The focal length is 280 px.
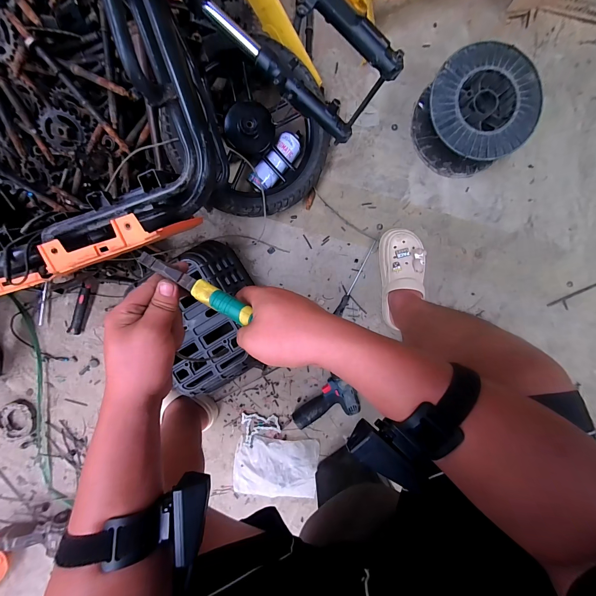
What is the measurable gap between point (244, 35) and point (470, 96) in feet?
1.778

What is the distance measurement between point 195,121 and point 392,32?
666mm

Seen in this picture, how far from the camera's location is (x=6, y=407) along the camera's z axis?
0.821 metres

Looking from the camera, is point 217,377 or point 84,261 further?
point 217,377

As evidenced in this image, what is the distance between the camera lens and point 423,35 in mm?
767

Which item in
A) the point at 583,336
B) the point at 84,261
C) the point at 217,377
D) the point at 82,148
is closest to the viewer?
the point at 84,261

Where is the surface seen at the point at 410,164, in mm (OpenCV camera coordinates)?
(318, -380, 790)

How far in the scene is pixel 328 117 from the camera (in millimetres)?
539

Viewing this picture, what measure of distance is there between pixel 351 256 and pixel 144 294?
2.023ft

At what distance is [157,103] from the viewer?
38.5 cm

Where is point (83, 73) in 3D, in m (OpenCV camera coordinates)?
(-0.458, -0.480, 0.594)

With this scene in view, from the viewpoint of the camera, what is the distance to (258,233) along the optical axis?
0.793 m

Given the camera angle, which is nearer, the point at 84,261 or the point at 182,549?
the point at 182,549

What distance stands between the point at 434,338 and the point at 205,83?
0.706 m

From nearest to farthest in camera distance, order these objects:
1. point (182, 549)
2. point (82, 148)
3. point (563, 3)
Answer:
point (182, 549) → point (82, 148) → point (563, 3)

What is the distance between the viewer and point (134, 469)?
0.253m

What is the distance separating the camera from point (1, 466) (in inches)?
33.35

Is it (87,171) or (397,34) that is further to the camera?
(397,34)

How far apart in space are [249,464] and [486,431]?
0.826 m

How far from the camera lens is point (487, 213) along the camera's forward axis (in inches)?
32.69

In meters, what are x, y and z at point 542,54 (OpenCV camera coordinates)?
(0.692, -0.689, 0.787)

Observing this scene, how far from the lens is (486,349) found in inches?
11.84

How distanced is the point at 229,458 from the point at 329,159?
934mm
